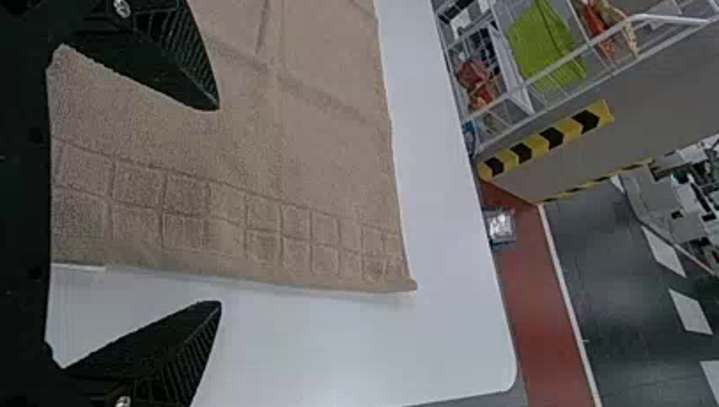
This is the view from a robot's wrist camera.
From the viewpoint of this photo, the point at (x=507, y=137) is 2.28 m away.
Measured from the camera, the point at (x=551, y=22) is 1.56 m away.
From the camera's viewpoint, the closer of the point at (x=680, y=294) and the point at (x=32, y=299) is the point at (x=32, y=299).
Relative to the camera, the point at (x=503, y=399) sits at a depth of 1.74 m.
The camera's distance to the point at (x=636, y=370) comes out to 3.08 m.
